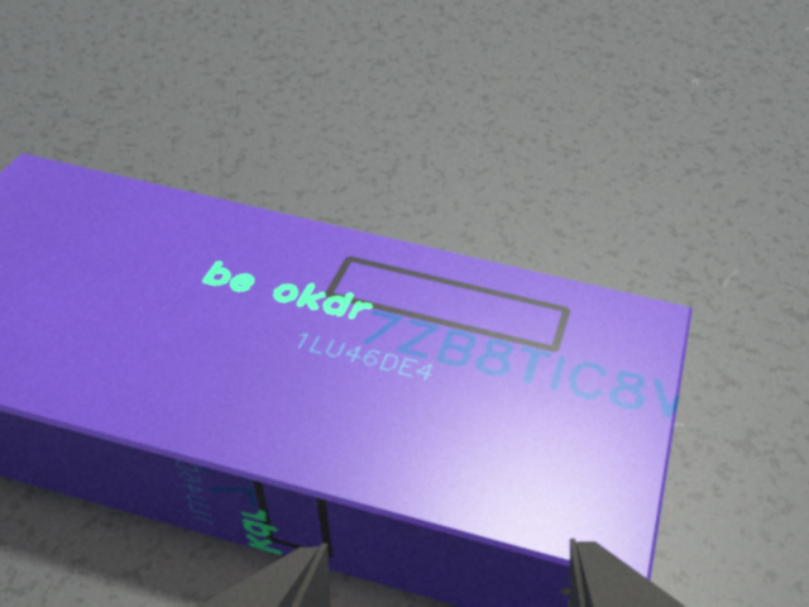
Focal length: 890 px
**Estimate the distance from the camera to the box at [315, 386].
[a] 178 mm
[b] 365 mm**
[a]

**As seen by the hand camera, should the hand move up or down to line up on the box?
[a] down
[b] up**
[b]

**In this wrist-cam shot, is pixel [395, 521] on the left or the right side of the fingers?
[a] left
[b] right**
[a]

